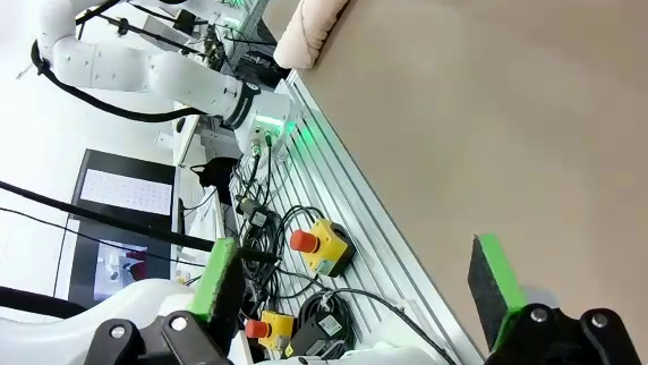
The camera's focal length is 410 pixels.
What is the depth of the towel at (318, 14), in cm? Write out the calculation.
Actual size ≈ 7.0 cm
Edges: (298, 4), (333, 23)
Size in pixels = √((333 - 298)² + (23 - 4)²) = 40 px
Distance = focal length · actual size / size in pixels = 410 · 7.0 / 40 = 71.8 cm
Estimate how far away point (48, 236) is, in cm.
243.3
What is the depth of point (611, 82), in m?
0.290
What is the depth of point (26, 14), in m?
3.659
